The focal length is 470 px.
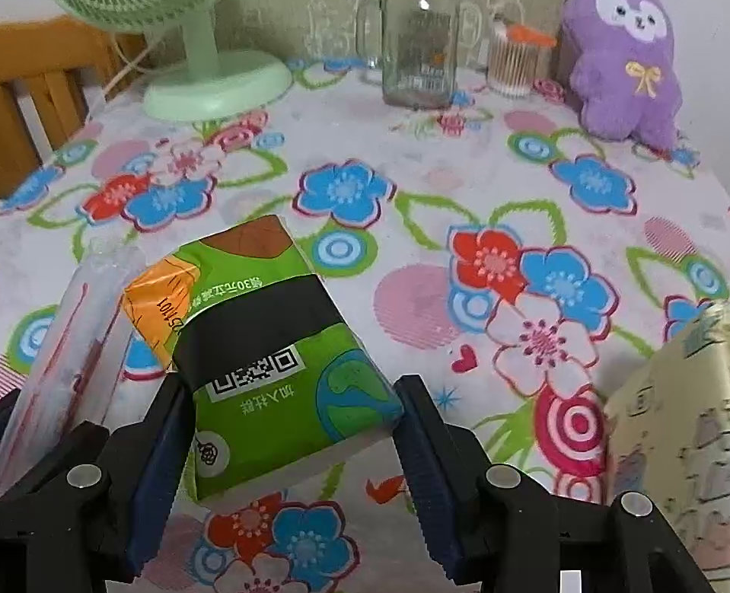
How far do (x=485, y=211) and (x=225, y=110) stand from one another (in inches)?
10.90

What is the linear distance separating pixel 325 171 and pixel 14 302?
26.0cm

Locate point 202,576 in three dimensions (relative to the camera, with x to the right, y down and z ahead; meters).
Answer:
(-0.064, 0.122, 0.168)

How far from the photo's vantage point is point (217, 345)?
107mm

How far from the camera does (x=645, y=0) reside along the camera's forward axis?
1.223 ft

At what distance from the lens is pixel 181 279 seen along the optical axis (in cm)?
11.8

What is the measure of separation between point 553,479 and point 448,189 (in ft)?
0.74

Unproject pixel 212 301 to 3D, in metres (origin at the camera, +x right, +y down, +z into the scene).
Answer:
(-0.038, 0.001, 0.114)

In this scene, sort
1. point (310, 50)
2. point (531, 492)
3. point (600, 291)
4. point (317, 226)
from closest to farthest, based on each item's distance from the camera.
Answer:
1. point (531, 492)
2. point (600, 291)
3. point (317, 226)
4. point (310, 50)

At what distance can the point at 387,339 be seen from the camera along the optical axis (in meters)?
0.26

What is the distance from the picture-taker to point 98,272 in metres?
0.12

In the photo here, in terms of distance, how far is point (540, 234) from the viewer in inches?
12.53

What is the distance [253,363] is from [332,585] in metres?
0.12

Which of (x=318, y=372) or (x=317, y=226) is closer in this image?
(x=318, y=372)

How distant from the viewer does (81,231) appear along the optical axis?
12.38 inches

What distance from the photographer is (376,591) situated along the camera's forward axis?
169 millimetres

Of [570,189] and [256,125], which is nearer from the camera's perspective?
[570,189]

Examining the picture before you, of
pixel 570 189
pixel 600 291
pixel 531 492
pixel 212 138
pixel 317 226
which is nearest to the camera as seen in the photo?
pixel 531 492

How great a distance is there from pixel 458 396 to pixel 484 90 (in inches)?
15.13

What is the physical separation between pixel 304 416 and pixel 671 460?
5.43 inches

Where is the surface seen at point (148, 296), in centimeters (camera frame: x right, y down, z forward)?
(-5.9, 0.0, 11.9)

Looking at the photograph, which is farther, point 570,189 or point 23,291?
point 570,189

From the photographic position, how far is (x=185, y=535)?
0.590ft
